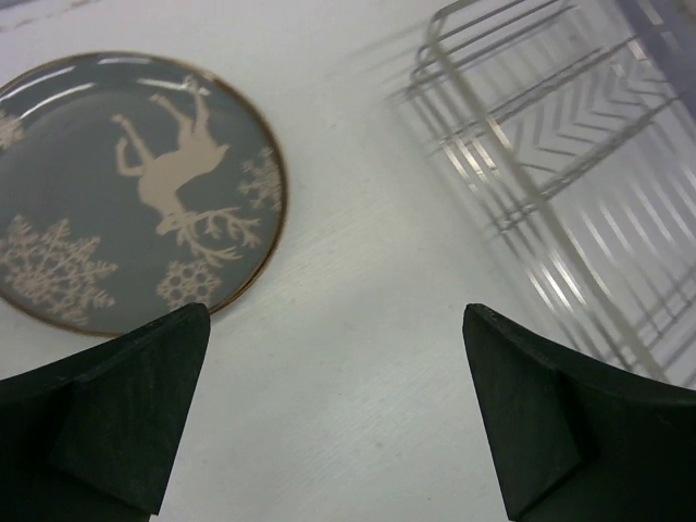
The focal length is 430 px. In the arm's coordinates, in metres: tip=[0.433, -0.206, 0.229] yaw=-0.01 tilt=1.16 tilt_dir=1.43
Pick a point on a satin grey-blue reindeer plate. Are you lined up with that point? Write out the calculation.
Satin grey-blue reindeer plate: pixel (129, 185)
Spot straight below the gripper: (270, 350)
Error right in the image ≈ -0.112 m
Error up in the image ≈ 0.114 m
Image right, in the arm's axes = (cos(yaw), sin(yaw)) = (cos(-0.01), sin(-0.01)) = (1.000, -0.010)
Image up, in the arm's axes = (-sin(yaw), cos(yaw)) = (0.010, 1.000)
Move = error right × image right + error up × image up = -0.112 × (1.000, -0.010) + 0.114 × (0.010, 1.000) = (-0.111, 0.115) m
Target = tip + move = (0.433, -0.206) + (-0.111, 0.115) = (0.322, -0.091) m
Length of the move = √((-0.111)² + 0.115²) = 0.160 m
Lined up (within 0.02 m)? 0.160 ≥ 0.02, so no
